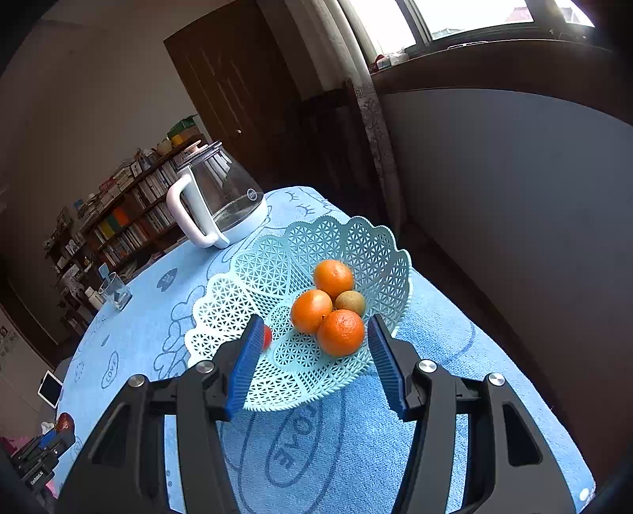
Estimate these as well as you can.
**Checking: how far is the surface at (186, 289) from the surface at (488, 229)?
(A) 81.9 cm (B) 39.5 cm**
A

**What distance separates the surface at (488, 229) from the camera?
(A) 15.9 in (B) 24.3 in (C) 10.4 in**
B

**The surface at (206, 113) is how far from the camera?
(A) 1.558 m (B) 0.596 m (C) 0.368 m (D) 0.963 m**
A

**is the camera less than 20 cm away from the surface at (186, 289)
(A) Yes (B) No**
B

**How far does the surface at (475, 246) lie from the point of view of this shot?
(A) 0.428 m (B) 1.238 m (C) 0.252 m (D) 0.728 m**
D

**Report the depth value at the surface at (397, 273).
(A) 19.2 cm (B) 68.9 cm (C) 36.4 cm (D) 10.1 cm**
A

